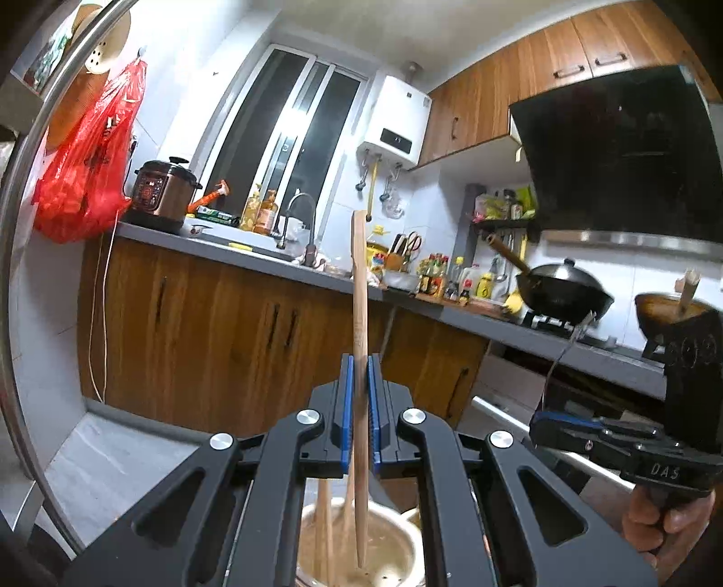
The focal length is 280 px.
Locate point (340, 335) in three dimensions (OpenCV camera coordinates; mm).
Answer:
(-64, 143, 1019)

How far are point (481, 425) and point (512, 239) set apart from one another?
37.99 inches

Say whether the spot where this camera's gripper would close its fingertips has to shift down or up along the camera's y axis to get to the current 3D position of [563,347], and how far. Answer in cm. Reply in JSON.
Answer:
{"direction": "down", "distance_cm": 6.4}

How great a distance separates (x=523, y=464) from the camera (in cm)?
5.6

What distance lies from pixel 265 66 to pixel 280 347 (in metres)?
1.797

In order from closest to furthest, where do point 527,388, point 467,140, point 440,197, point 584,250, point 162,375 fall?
point 527,388 → point 162,375 → point 584,250 → point 467,140 → point 440,197

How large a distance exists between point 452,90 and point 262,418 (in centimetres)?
198.8

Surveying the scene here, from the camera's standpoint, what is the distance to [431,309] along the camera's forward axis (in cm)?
83.1

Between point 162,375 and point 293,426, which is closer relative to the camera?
point 293,426

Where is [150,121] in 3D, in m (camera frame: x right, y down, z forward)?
(-0.889, -0.749, 0.759)

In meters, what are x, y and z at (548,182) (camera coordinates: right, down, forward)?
(0.779, -0.466, 0.876)

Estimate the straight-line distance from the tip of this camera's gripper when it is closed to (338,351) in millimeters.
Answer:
914

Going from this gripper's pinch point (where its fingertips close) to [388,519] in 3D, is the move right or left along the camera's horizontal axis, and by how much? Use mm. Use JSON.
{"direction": "right", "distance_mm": 20}

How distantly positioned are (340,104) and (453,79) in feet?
2.568

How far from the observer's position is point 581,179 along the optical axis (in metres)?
0.732

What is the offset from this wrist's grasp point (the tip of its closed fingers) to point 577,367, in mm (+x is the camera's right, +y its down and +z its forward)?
(402, 95, 250)

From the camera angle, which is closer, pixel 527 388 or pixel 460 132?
pixel 527 388

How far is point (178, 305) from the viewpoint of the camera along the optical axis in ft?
2.568

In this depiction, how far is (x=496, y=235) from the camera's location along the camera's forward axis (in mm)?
1290

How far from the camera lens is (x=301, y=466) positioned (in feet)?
0.217

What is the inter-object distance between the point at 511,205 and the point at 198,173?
1681mm

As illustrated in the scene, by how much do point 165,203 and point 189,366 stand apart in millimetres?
605

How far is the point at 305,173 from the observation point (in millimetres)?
1570

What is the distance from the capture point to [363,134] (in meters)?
1.399

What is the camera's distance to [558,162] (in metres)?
0.789

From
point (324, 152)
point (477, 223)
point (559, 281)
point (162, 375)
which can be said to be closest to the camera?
point (559, 281)

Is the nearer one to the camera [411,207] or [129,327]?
[129,327]
